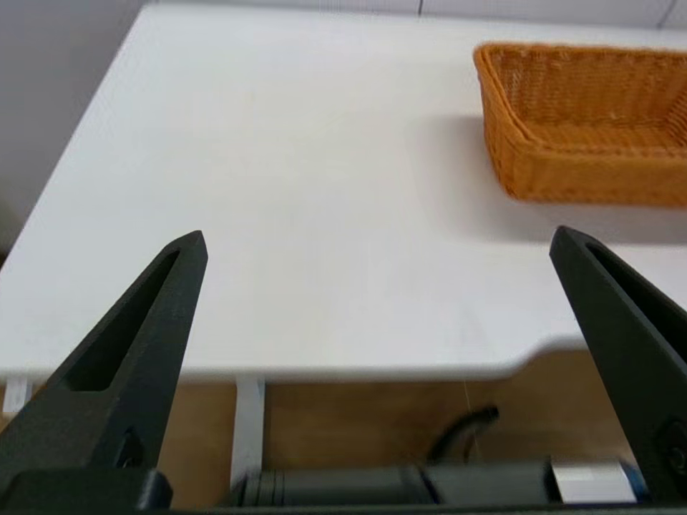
Operator: Depth estimate for the point at (423, 351), please. (in millimeters)
Robot: 353
Operator: Depth estimate for the point at (669, 344), please. (in millimeters)
Robot: 86
Operator: Depth estimate for the point at (119, 229), please. (in millimeters)
Robot: 402
Operator: Depth estimate for the point at (378, 69), please. (in millimeters)
Robot: 601
Operator: Depth estimate for the point at (376, 337), please. (in millimeters)
Robot: 358
Operator: Depth estimate for the point at (536, 440), please. (in millimeters)
Robot: 851
Operator: Determine the distance from the point at (376, 337) to the point at (536, 440). (in millimeters)
Robot: 660
Operator: please estimate depth for the point at (23, 370)
(in millimeters)
Robot: 318
